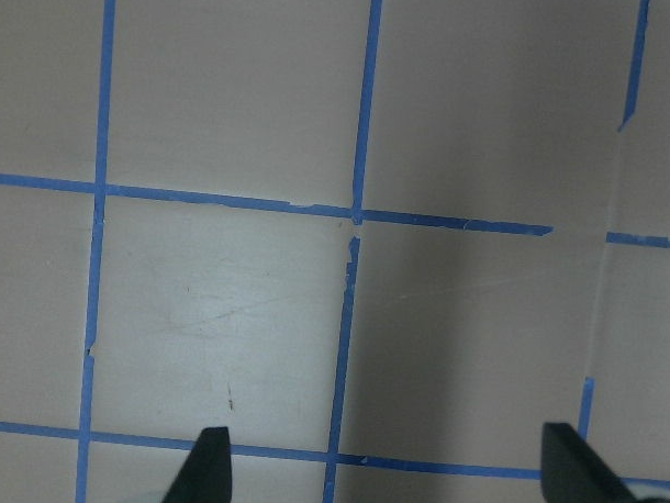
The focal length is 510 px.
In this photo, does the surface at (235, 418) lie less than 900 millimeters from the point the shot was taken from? yes
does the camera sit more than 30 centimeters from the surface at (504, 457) yes
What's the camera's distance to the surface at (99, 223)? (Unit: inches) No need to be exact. about 19 inches
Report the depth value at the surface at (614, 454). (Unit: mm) about 491 millimeters
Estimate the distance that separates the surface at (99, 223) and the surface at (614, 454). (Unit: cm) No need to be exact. about 54 centimeters
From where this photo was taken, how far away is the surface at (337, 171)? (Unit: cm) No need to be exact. about 47 centimeters
